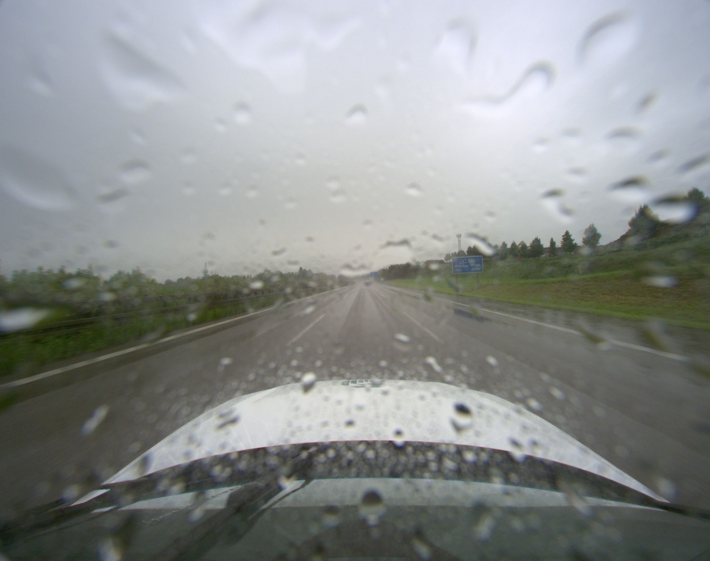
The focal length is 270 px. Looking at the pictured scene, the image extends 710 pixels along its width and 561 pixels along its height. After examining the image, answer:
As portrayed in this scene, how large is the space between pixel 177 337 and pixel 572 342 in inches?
402

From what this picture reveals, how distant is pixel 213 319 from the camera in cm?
1122

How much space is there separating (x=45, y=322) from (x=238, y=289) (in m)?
8.73

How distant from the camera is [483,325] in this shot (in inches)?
1211

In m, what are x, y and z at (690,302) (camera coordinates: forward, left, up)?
(10.66, -13.28, -0.92)

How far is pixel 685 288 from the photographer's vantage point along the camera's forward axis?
1155 cm

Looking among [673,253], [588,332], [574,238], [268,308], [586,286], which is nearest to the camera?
[588,332]

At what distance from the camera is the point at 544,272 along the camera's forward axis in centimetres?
4437

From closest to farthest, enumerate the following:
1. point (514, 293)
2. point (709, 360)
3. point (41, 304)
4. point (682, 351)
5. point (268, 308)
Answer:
1. point (709, 360)
2. point (682, 351)
3. point (41, 304)
4. point (268, 308)
5. point (514, 293)

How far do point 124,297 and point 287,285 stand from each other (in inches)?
676

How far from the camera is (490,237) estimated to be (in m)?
30.1

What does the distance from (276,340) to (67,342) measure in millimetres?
4434

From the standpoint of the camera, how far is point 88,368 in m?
6.13

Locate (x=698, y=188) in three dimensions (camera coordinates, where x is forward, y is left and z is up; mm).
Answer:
(32264, -41111, 10883)

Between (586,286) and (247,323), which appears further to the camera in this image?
(586,286)

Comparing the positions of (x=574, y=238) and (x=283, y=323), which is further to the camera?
(x=574, y=238)

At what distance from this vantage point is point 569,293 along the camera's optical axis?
1712 centimetres

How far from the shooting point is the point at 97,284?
709 cm

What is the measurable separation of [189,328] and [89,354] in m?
3.33

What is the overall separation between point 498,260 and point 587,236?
21103 millimetres

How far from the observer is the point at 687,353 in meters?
5.02

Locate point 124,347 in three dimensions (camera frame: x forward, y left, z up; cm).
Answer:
(688, 610, -175)
